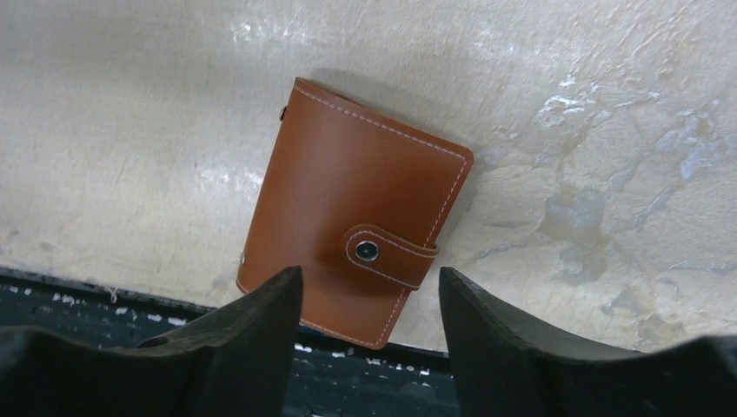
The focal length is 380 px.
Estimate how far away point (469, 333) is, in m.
0.096
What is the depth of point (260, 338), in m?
0.087
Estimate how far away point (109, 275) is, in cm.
20.9
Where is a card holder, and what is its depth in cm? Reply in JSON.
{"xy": [364, 178], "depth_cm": 15.0}
